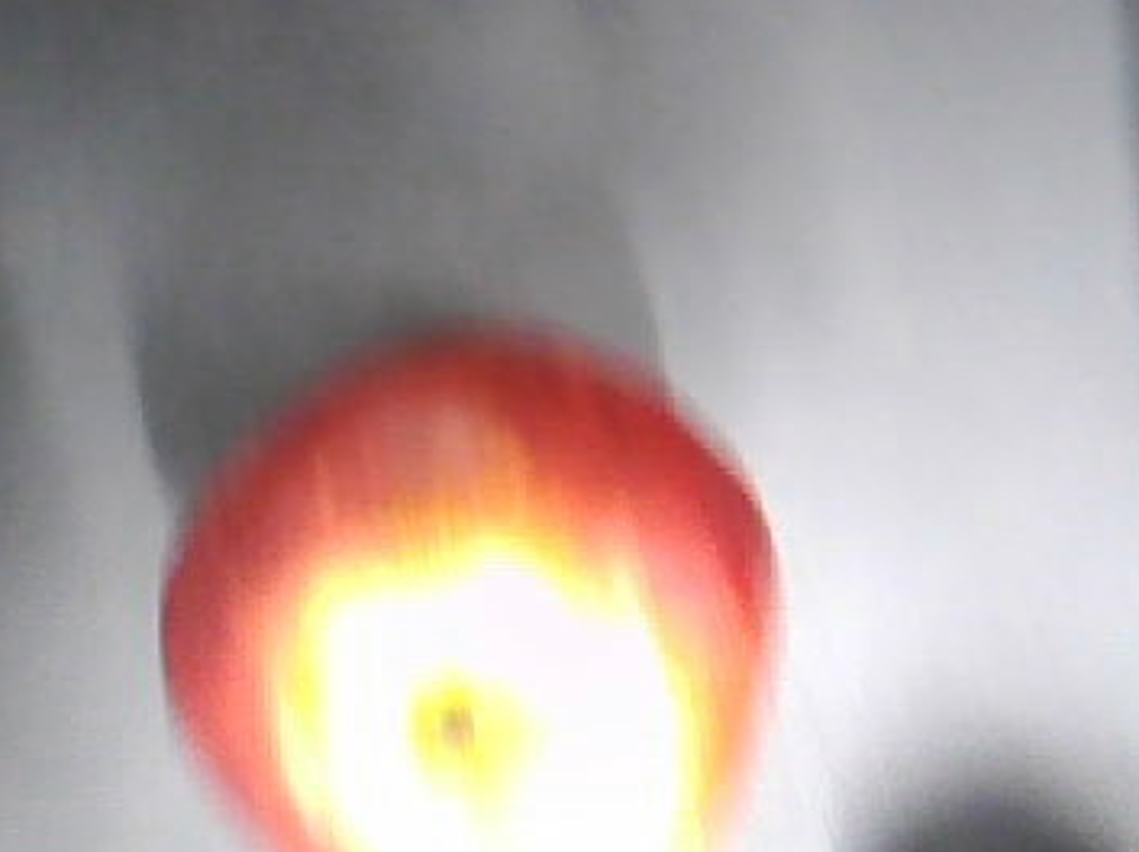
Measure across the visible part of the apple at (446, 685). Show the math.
Real size ≈ 6.5 cm
Endpoints: (272, 842), (709, 450)
Size in pixels = sqrt((709 - 272)^2 + (842 - 450)^2) = 587 px
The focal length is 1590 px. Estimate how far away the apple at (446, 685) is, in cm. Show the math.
Distance = focal length * real size / size in pixels = 1590 * 6.5 / 587 = 17.6 cm
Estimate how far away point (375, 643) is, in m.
0.17
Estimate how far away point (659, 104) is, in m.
0.24
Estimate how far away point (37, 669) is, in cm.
25.4
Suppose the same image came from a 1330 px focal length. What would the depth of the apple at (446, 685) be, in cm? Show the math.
Distance = focal length * real size / size in pixels = 1330 * 6.5 / 587 = 14.7 cm
